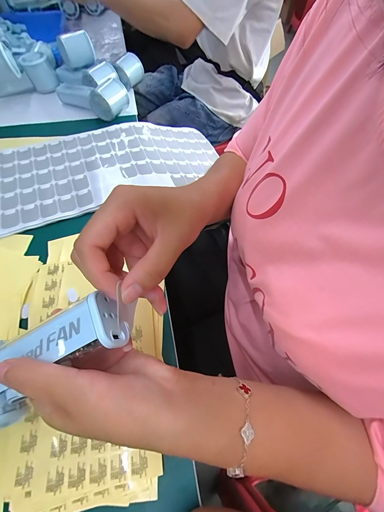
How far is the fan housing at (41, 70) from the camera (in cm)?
53.5
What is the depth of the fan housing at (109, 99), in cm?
47.9
